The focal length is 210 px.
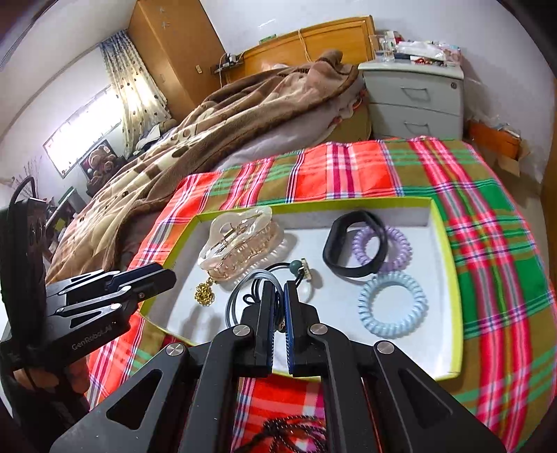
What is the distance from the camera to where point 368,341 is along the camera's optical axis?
0.133 metres

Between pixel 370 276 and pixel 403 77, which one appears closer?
pixel 370 276

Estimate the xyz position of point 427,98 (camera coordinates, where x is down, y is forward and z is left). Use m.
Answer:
(-0.471, 0.490, -0.522)

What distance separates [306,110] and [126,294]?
617mm

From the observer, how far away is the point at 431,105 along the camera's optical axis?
0.500 metres

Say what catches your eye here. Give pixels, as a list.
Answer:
- blue coil tie (392, 305)
- black band (352, 244)
- purple coil tie (393, 249)

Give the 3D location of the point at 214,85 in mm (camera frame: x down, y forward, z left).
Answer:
(-1377, 1582, 579)

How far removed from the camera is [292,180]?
0.284 meters

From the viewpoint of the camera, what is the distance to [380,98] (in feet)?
2.057

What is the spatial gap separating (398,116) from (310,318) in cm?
85.8

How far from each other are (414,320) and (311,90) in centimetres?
81.2

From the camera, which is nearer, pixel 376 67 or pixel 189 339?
pixel 189 339

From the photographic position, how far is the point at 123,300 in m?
0.118

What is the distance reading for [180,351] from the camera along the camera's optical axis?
0.060m

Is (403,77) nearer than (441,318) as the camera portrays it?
No

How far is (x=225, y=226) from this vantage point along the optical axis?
0.218 m

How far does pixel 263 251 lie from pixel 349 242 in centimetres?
8.8

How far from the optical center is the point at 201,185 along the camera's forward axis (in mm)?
392
